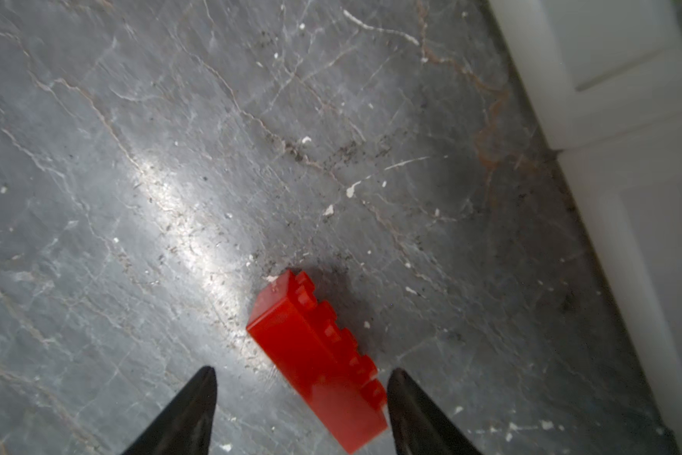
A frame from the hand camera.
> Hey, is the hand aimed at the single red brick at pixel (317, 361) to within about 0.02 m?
yes
